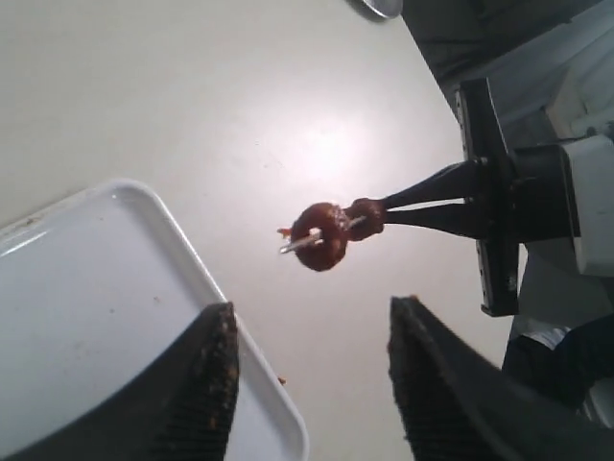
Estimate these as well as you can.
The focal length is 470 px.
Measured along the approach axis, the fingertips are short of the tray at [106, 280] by 17 centimetres.
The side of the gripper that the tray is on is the left.
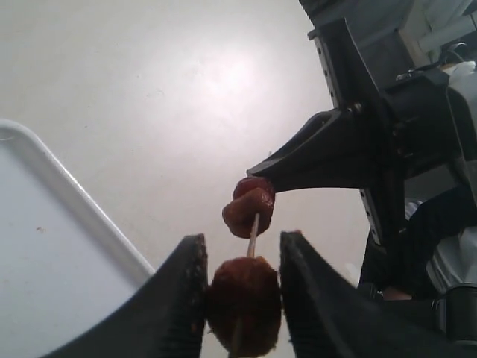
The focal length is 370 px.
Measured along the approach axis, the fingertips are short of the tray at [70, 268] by 14 centimetres.
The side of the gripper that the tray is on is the left.
